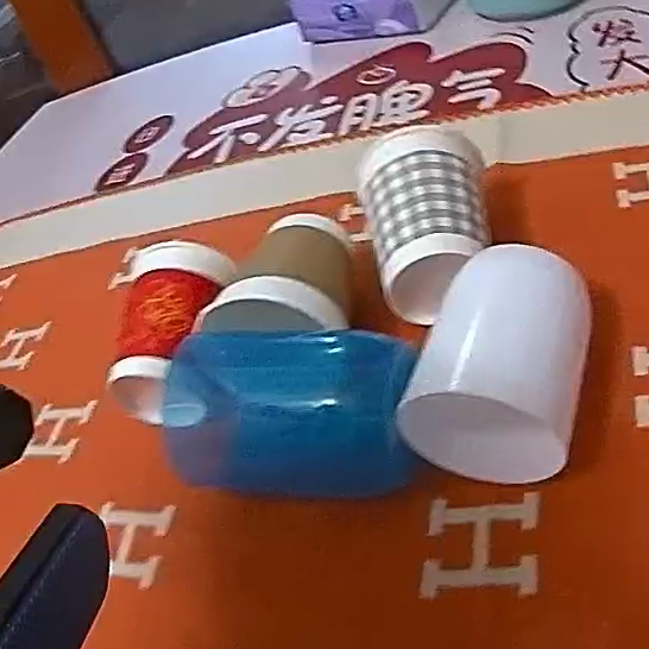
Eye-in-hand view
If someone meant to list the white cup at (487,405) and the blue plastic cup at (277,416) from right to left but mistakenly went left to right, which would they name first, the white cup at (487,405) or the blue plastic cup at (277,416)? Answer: the blue plastic cup
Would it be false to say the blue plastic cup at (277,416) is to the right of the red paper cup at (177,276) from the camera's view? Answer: no
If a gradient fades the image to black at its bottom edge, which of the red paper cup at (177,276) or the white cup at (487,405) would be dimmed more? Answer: the white cup
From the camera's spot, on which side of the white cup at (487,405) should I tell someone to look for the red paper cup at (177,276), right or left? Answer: left
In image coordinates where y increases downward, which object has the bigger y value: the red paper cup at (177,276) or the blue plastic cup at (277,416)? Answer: the blue plastic cup
